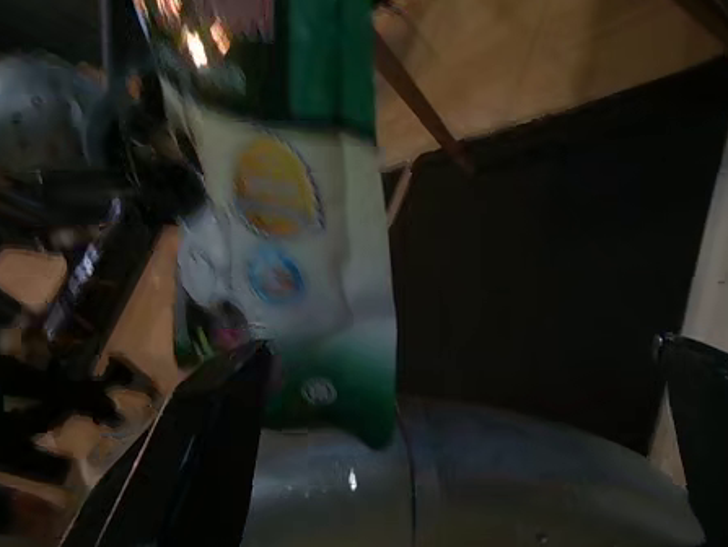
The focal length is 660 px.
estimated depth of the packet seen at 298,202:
15.2 centimeters
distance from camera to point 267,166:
15.0 centimeters
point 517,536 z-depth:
35.3 centimeters
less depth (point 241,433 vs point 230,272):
Point 241,433
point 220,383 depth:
9.4 centimeters
